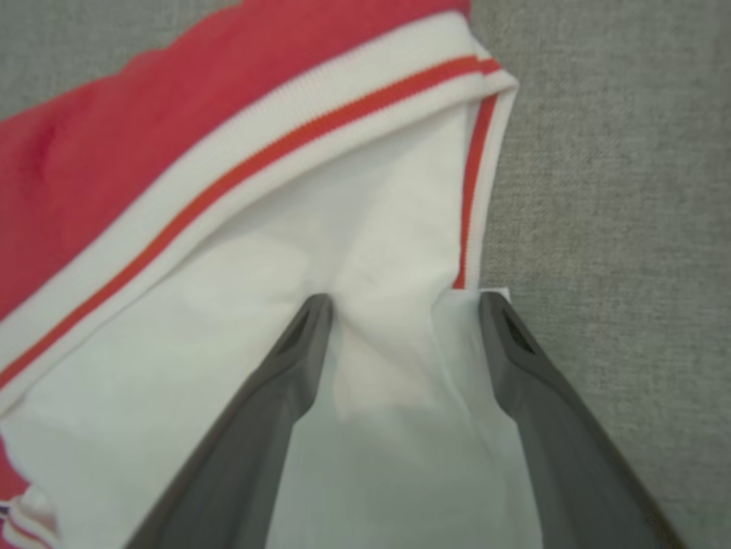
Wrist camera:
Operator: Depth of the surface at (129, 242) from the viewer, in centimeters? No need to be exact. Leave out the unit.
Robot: 10
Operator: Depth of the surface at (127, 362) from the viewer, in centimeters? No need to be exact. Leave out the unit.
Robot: 11
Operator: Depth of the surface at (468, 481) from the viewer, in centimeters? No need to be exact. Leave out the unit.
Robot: 10
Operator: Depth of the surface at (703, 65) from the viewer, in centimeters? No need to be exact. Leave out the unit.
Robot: 8
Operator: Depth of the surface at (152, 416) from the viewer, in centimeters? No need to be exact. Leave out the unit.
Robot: 11
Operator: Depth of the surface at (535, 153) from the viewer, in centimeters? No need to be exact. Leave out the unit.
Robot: 9
